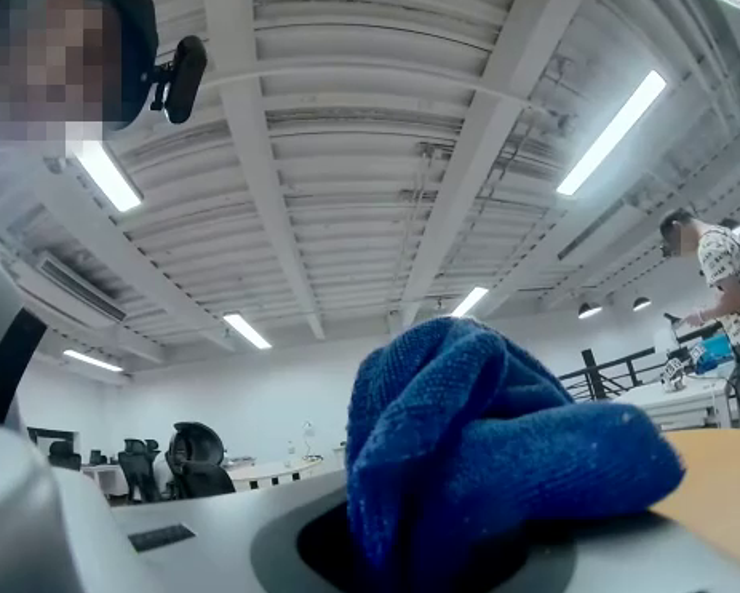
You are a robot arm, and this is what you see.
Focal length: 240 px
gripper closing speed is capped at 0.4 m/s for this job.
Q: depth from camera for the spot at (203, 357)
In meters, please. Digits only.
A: 3.85
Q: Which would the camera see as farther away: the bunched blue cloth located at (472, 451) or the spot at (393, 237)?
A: spot at (393, 237)
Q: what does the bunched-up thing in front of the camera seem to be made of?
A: soft woven fabric, maybe terry or microfiber
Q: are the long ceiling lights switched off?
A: no, the long ceiling lights are on.
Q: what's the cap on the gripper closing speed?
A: 0.4 m/s
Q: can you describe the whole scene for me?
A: a crumpled blue cloth sits close to the camera, on or in front of a grey and black surface. behind it is a big white room with a beamed ceiling, strip lights, desks and black office chairs. one person is partly visible at the top left, and another stands by a white table on the right.
